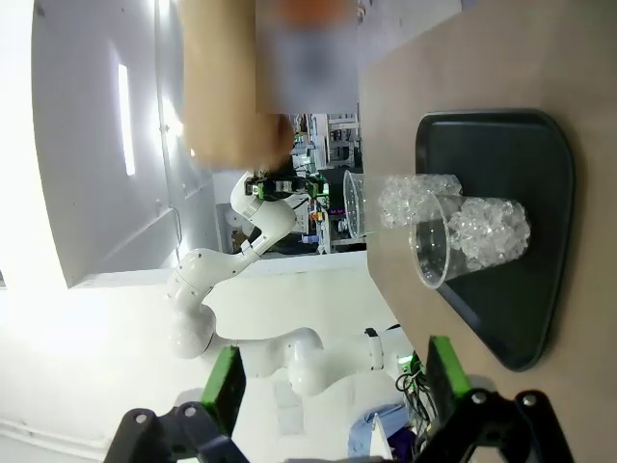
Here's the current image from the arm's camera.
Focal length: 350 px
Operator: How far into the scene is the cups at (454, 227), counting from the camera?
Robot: 27.1 cm
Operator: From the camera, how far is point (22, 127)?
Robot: 146.4 cm
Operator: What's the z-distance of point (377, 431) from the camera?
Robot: 111.6 cm
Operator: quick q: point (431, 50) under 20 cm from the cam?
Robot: No
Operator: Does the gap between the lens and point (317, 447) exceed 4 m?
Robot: No
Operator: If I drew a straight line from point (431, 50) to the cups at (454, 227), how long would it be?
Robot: 32.4 cm
